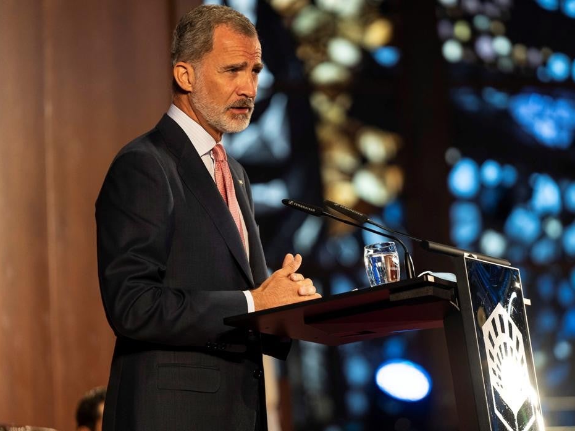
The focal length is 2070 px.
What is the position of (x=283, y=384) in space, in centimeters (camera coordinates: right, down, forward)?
(-2, 87, 1067)

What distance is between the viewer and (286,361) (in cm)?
1188

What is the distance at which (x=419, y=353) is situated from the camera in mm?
11819

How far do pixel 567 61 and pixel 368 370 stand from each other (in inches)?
105

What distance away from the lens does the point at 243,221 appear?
4963 mm

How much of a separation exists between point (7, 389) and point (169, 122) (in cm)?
369

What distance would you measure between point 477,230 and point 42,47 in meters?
4.03

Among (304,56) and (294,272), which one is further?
(304,56)

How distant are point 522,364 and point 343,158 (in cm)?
828

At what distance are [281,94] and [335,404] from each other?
1.93 meters

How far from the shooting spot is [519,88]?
13.0 metres

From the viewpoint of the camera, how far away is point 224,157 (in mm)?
4959

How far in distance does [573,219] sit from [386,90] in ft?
4.75

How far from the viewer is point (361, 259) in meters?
12.2

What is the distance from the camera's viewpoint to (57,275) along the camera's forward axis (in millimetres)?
9037

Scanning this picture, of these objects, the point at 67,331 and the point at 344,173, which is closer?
the point at 67,331

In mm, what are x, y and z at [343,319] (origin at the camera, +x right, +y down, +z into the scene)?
(109, 202, 4007)

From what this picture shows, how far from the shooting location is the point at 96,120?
963 cm

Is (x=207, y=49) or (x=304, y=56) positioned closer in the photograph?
(x=207, y=49)

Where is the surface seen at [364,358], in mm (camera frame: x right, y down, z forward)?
(449, 832, 12034)

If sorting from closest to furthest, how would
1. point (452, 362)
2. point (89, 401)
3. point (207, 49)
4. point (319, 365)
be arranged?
point (452, 362)
point (207, 49)
point (89, 401)
point (319, 365)

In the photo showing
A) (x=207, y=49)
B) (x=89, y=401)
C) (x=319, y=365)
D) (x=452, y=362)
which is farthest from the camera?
(x=319, y=365)

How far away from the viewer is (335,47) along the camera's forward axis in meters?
12.7
